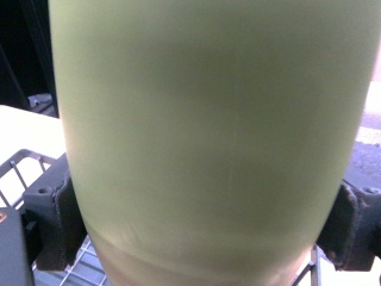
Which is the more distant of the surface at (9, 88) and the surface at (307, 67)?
The surface at (9, 88), I'd say.

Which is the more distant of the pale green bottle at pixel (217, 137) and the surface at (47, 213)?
The surface at (47, 213), I'd say.

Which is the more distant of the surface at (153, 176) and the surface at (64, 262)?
The surface at (64, 262), I'd say.

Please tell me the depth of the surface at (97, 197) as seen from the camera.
Estimated at 59 millimetres.

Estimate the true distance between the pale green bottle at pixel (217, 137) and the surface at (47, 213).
Just about 52 millimetres.

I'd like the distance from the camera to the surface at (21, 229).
Approximately 57 millimetres.

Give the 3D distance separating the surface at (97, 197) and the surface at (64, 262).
Looks like 30 millimetres.

